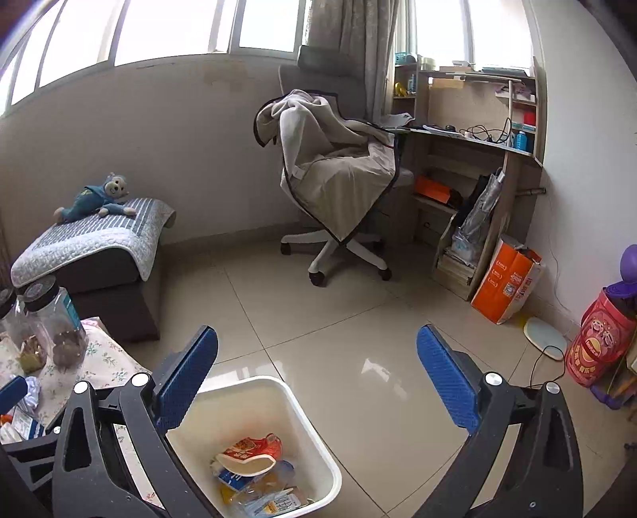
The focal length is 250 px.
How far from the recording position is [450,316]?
2.918ft

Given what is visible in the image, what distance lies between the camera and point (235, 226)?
1265mm

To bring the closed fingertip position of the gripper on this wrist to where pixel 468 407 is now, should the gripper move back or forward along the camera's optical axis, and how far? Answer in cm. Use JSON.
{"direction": "back", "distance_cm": 7.1}

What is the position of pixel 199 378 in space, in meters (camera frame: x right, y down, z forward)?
(-0.047, 0.046, 0.080)

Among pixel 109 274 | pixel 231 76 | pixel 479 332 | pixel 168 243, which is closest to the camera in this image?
pixel 109 274

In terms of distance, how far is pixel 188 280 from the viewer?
0.99 metres

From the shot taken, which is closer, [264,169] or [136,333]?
[136,333]

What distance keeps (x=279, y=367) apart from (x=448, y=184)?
4.213 ft

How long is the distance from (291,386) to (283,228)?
98.2 centimetres

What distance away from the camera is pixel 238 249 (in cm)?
127.6

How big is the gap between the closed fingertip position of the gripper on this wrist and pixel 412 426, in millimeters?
590

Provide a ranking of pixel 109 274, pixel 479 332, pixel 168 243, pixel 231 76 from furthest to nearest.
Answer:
pixel 168 243
pixel 231 76
pixel 479 332
pixel 109 274

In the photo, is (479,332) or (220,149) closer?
(479,332)

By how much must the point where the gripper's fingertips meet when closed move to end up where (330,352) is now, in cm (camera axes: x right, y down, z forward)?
(3.5, 24.5, 59.4)

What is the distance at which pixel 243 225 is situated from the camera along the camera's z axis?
1285 millimetres

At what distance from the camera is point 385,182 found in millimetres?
810

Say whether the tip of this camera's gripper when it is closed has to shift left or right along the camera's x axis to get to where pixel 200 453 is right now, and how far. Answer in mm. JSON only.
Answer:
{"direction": "left", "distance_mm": 225}

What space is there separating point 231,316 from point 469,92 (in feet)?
5.45

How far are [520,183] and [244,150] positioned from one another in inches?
54.15

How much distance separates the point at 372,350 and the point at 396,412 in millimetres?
232

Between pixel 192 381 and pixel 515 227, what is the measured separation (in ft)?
4.42

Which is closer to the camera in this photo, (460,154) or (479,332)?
(479,332)

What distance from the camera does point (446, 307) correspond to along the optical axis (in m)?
0.94

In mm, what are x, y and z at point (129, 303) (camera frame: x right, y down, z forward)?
(-549, 123, 548)

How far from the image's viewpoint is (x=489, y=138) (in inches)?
33.53

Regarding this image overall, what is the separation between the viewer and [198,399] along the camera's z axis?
0.29m

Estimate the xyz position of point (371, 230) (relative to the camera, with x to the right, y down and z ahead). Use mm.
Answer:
(316, -181, 1451)
